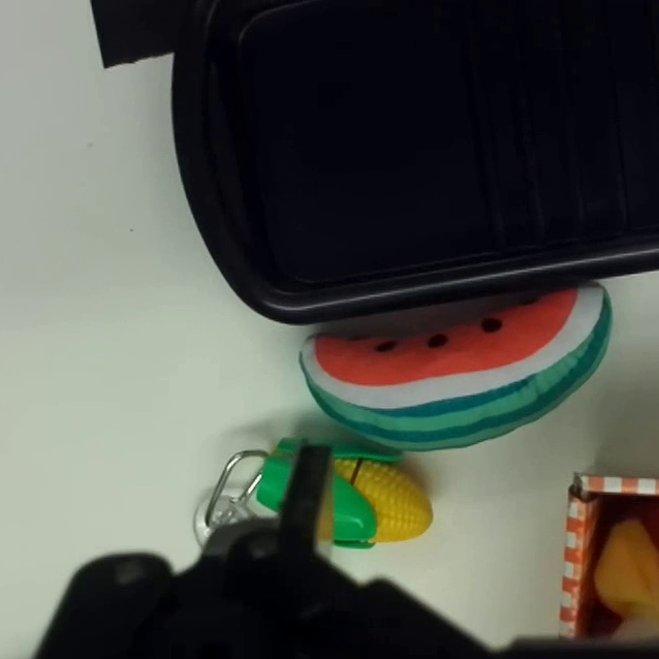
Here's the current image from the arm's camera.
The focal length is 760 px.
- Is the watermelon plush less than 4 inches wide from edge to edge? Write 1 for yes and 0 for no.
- 1
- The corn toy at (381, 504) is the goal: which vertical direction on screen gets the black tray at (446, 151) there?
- Down.
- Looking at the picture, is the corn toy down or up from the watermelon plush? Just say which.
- Down.
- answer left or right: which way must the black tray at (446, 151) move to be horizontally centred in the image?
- Left.
